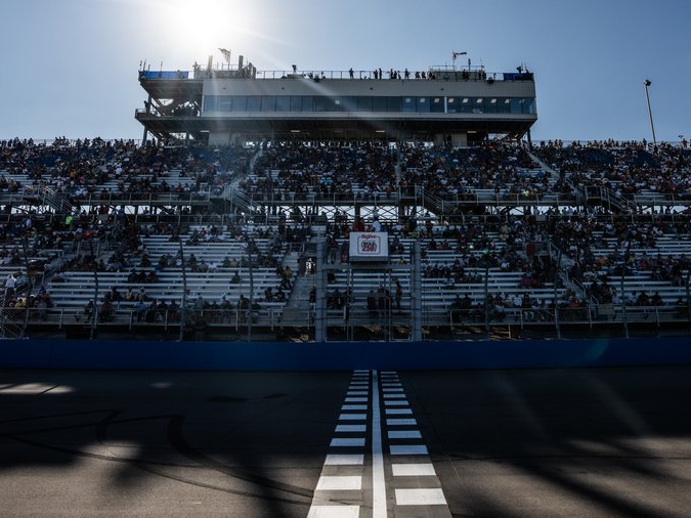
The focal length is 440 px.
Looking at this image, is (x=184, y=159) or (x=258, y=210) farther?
(x=184, y=159)

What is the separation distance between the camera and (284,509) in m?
3.70

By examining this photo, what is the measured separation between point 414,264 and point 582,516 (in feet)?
34.7

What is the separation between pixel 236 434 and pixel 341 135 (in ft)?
125

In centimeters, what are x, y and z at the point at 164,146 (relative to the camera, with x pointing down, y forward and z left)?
(-973, 3945, 1561)

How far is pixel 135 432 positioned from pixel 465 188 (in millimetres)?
27335

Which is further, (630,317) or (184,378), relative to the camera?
(630,317)

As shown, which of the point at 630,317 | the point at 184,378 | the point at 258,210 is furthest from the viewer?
the point at 258,210

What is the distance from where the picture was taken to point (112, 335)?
59.3 feet

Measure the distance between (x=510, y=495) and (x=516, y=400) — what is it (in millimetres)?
4939

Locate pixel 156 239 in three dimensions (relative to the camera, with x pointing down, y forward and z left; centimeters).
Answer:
(-112, 2535, 1048)

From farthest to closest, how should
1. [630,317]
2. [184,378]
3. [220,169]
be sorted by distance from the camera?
[220,169] → [630,317] → [184,378]

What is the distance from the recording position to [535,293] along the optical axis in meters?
19.2

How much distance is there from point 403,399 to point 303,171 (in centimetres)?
2715

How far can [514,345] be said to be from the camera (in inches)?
558

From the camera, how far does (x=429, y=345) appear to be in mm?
14242

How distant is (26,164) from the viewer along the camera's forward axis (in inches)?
1421

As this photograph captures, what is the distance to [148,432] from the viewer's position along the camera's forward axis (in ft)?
20.7

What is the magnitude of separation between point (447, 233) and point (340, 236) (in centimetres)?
597

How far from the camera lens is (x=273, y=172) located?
34021 millimetres

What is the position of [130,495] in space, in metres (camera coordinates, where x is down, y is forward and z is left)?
(2.12, 4.09, 1.92)

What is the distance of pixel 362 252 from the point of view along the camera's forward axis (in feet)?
45.6

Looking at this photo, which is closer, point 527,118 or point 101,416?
point 101,416
